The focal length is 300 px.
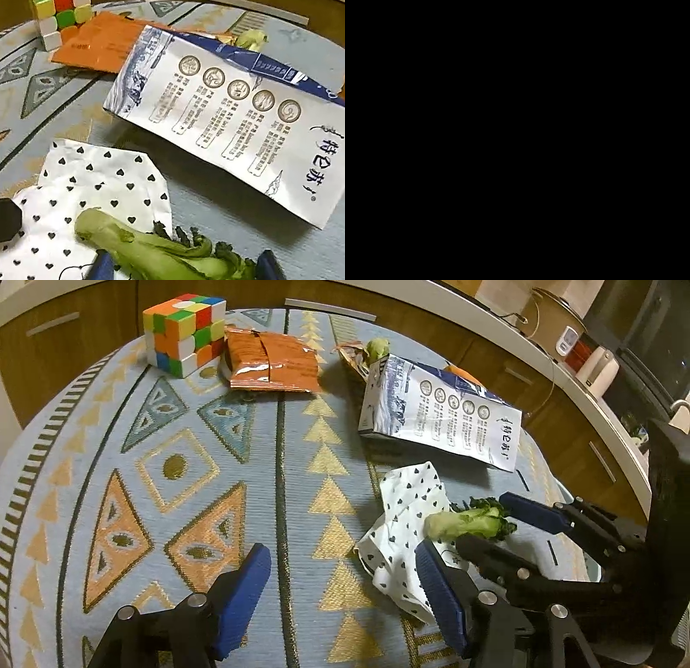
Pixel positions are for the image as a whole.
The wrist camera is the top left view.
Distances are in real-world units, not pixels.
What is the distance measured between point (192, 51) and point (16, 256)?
0.132m

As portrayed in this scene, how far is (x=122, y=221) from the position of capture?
0.432 ft

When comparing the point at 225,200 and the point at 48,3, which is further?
the point at 48,3

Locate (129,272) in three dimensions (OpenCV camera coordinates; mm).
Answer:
(-18, 54, 115)

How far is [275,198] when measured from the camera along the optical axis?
124 mm

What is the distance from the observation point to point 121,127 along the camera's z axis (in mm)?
195

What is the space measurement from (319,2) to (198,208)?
1.048 feet

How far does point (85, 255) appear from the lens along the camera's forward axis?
0.401ft

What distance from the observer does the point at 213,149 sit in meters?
0.142

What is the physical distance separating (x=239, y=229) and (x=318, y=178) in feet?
0.154

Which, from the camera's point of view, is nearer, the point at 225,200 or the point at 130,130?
the point at 225,200

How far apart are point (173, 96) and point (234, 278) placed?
0.093 m

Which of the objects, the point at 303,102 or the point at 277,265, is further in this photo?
the point at 303,102

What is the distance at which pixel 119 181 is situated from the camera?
5.56 inches

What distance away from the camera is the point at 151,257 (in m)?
0.111

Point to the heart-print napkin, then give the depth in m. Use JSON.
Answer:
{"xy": [49, 226], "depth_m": 0.127}

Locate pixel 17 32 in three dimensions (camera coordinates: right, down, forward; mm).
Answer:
(-194, -142, 331)

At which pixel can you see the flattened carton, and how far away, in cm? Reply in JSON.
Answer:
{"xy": [237, 121], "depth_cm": 14.5}

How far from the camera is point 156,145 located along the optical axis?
18.2cm
